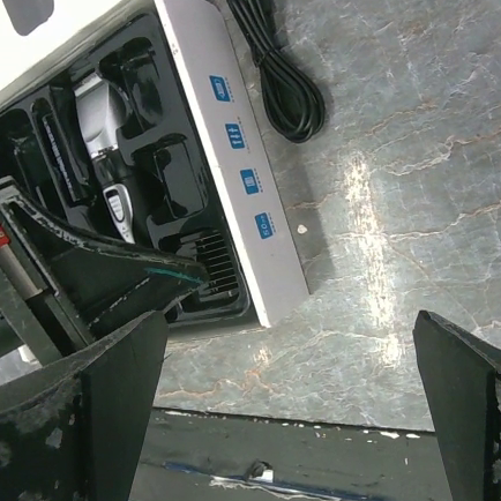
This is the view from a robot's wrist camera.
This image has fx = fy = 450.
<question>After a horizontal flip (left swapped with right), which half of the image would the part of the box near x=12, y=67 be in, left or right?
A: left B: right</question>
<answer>B</answer>
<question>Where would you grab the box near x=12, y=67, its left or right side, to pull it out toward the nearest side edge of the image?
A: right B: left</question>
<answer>B</answer>
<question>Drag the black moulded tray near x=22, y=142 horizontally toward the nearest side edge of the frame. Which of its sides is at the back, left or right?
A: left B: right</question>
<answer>B</answer>
